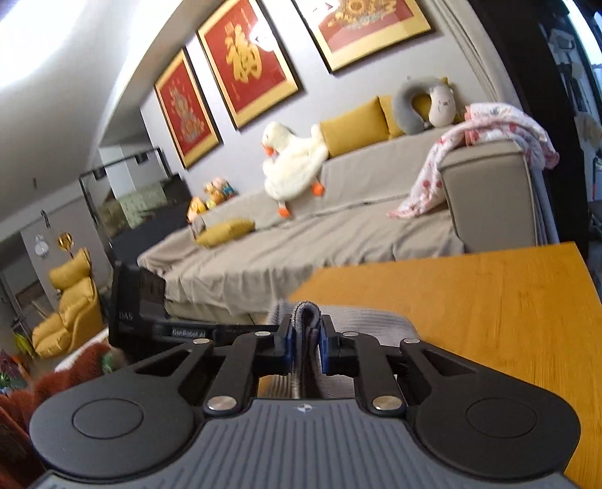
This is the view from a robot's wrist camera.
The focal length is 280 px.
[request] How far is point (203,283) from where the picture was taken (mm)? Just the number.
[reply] 1510
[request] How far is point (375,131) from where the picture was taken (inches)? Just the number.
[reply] 52.5
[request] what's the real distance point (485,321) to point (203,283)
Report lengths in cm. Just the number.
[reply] 146.8
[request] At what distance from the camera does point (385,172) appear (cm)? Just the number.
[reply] 128.6
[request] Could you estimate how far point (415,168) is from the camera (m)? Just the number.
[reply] 1.183
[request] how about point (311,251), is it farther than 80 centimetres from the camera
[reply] yes
